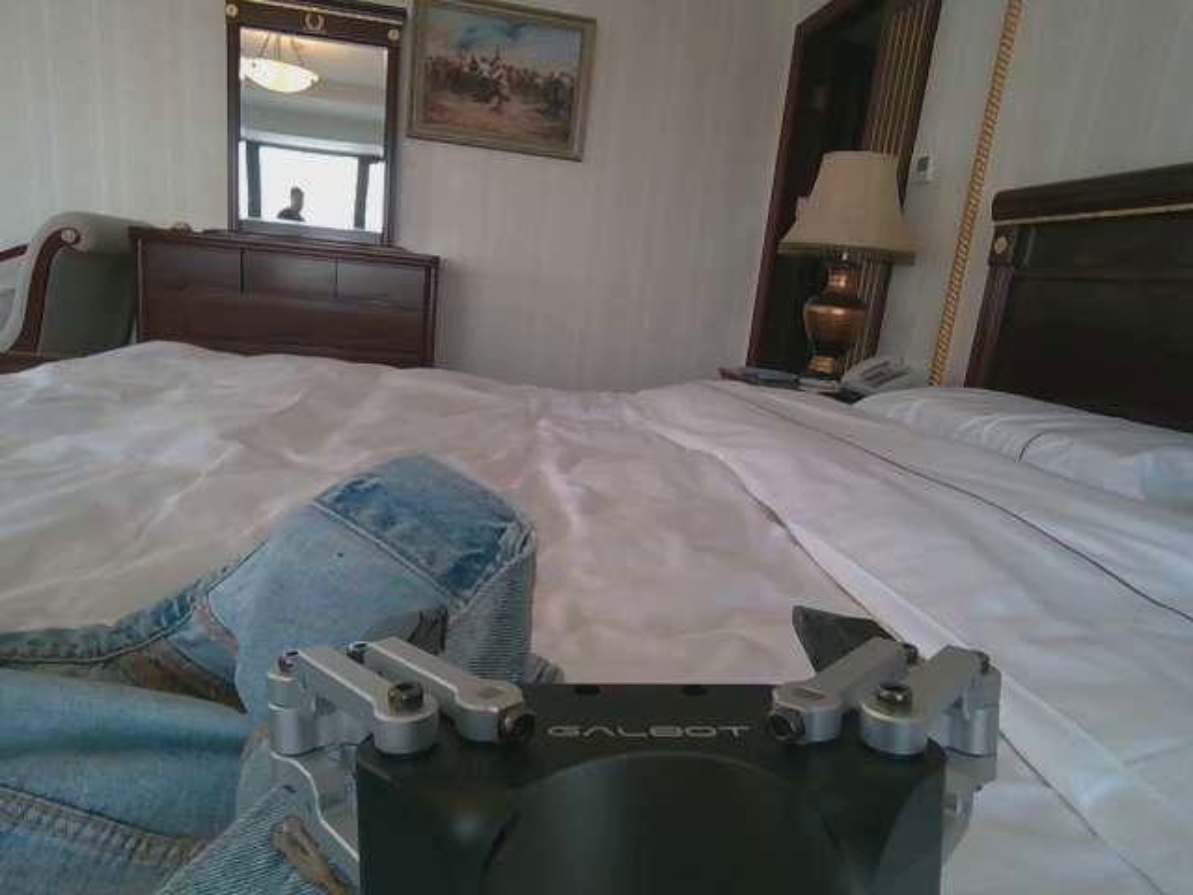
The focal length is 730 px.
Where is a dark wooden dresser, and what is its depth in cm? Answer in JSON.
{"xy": [243, 293], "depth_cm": 279.8}
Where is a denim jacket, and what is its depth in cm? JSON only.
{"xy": [131, 716], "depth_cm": 29.8}
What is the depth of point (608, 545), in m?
0.657
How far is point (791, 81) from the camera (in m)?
3.299
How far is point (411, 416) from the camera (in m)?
1.116
